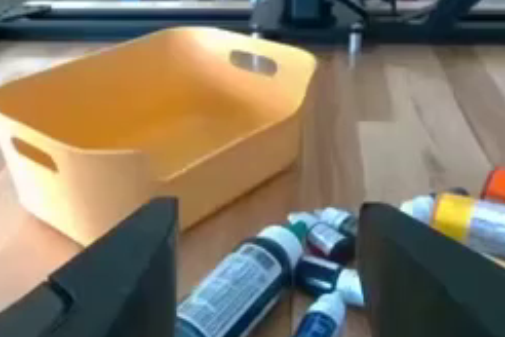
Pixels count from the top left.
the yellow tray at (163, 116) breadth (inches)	8.5
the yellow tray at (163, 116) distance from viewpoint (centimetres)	57.3
